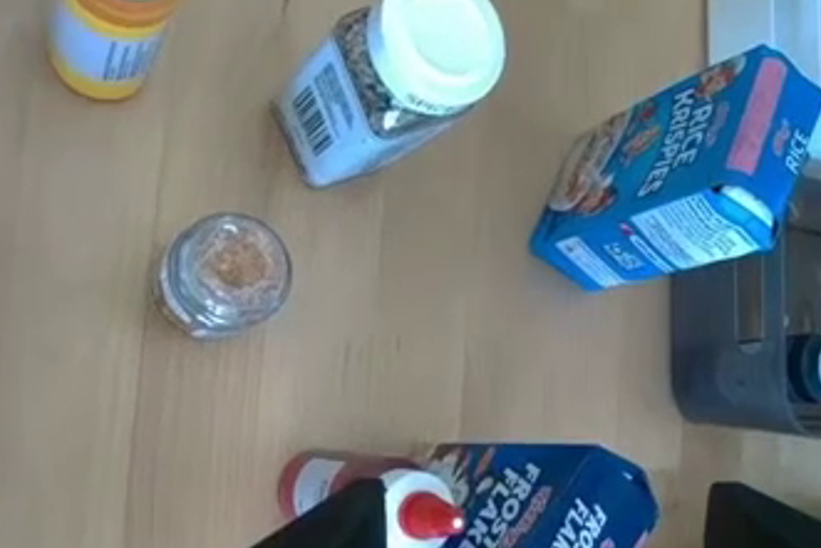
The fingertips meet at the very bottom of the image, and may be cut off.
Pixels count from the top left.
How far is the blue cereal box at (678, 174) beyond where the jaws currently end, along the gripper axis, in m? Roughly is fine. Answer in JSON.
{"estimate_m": 0.23}
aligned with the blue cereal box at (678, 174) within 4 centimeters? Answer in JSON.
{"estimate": false}
